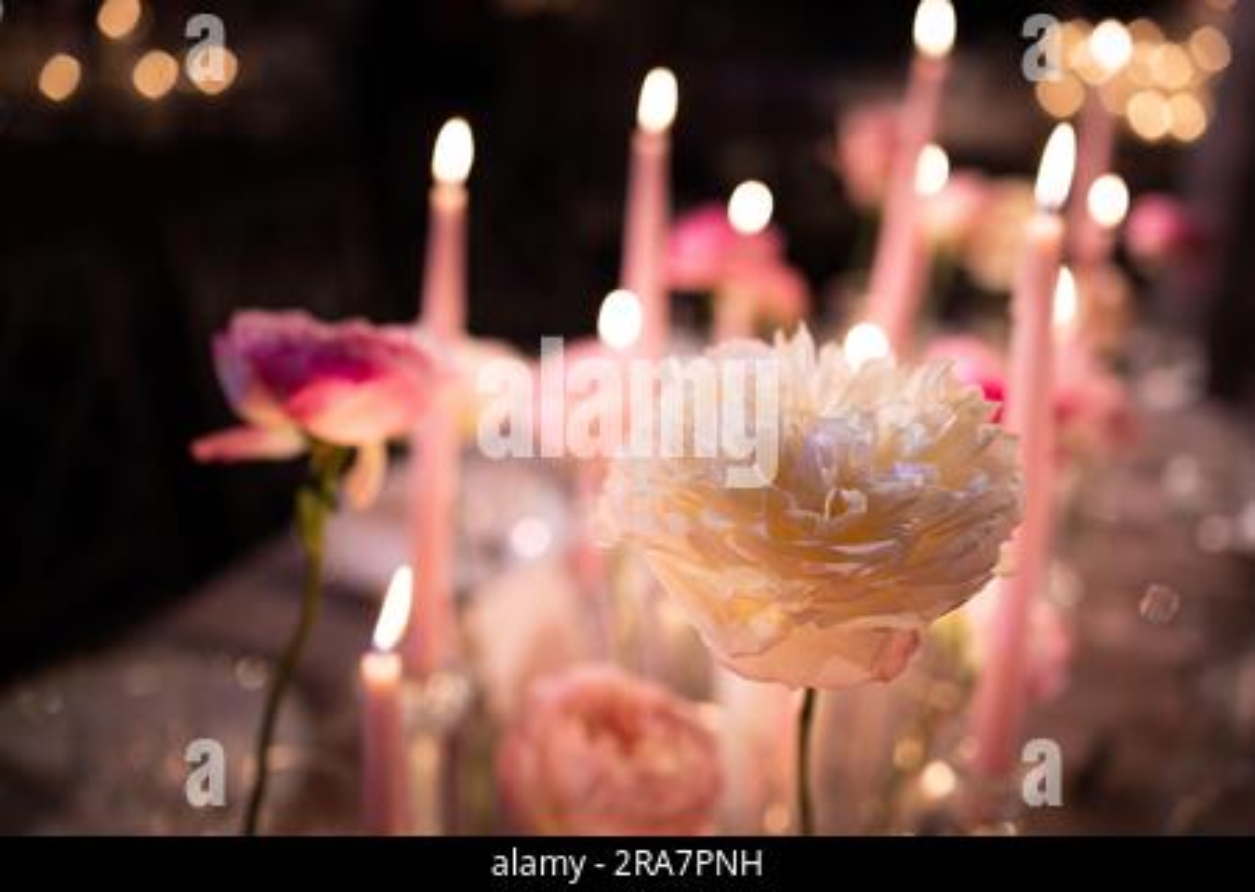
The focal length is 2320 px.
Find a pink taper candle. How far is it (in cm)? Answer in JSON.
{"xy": [1036, 461], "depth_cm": 80.9}
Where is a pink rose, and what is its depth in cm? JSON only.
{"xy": [319, 388], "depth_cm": 73.6}
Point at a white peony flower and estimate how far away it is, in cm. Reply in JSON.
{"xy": [826, 519], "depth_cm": 62.3}
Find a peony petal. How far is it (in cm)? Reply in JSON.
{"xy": [249, 444], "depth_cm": 77.9}
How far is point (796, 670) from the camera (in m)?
0.64
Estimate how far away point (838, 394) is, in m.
0.66
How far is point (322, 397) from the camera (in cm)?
73.8
